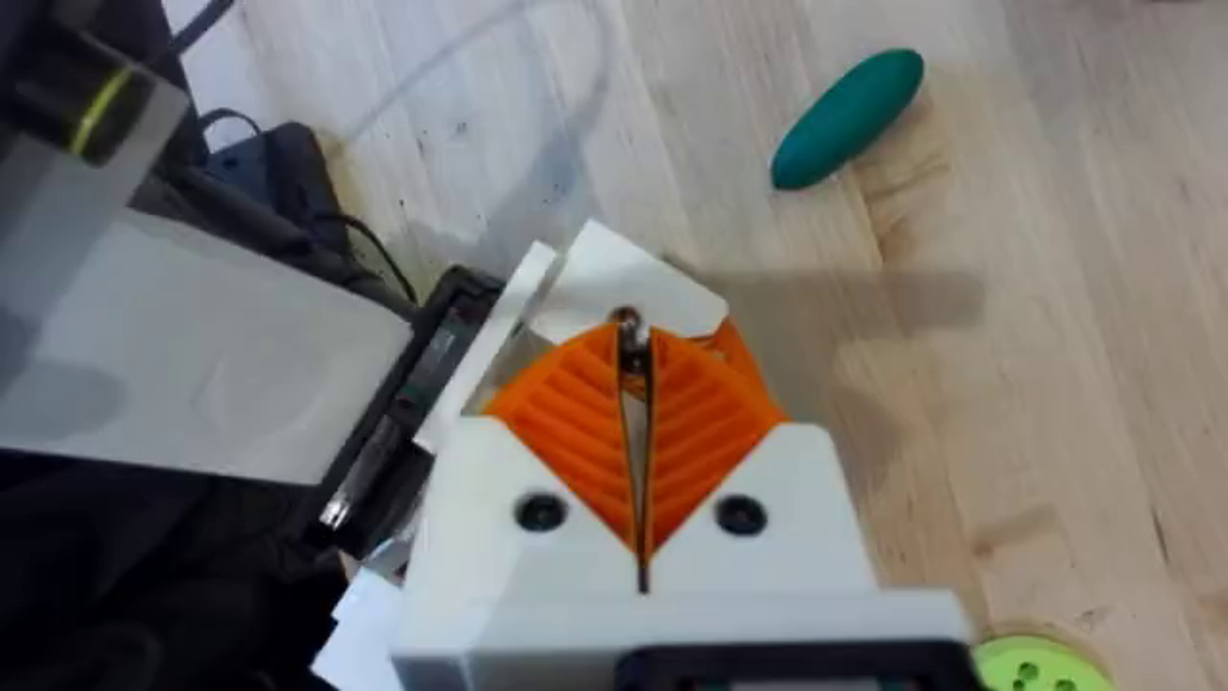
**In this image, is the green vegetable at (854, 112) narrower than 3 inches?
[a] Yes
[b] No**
[a]

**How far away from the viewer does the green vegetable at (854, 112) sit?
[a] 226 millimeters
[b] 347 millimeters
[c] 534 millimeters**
[b]

